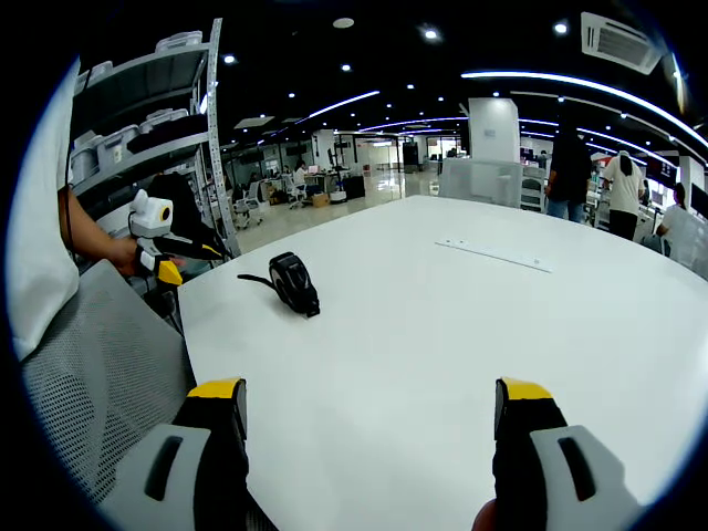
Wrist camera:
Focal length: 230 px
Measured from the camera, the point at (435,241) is 0.579 m away.
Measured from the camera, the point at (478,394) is 0.200 m away.
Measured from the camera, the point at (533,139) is 4.520 m away.
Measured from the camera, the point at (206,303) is 0.414 m away.
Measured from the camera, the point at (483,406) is 0.185 m away.
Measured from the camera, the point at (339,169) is 5.056 m away.
